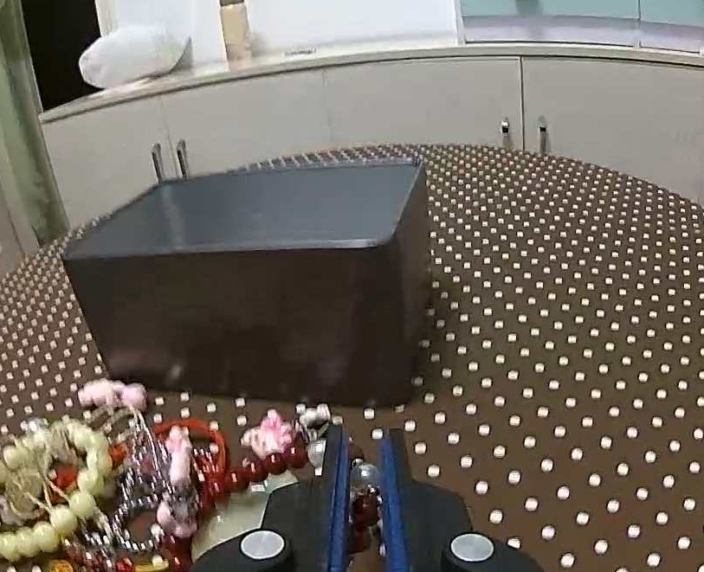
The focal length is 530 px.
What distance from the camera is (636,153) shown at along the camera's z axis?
2.961 ft

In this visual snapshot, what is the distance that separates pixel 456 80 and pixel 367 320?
2.850 feet

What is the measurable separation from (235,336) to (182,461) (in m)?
0.055

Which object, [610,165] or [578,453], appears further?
[610,165]

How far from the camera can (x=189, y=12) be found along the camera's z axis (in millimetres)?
1423

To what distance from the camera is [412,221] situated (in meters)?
0.206

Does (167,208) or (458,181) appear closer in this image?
(167,208)

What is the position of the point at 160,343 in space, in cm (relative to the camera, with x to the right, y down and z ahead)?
(-7.9, 2.3, 21.1)

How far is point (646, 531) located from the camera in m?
0.132

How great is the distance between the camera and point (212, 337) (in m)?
0.202

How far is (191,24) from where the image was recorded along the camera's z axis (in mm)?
1442

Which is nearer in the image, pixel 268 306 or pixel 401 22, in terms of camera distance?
pixel 268 306

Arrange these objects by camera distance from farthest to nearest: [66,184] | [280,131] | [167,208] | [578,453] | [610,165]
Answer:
[66,184] > [280,131] > [610,165] > [167,208] > [578,453]

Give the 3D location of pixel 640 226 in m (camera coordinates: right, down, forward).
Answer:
(0.184, -0.040, 0.308)

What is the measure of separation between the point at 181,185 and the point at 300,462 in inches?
6.35

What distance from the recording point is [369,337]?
0.185m

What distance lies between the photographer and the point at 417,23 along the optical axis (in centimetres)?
130.3

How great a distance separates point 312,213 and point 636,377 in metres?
0.144

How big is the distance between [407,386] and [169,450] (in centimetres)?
9.0

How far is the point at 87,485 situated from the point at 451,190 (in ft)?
1.076

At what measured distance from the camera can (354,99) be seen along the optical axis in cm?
99.6

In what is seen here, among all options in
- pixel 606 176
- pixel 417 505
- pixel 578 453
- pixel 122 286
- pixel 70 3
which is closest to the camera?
pixel 417 505

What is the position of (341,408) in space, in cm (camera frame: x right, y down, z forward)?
(-0.4, 4.7, 20.3)
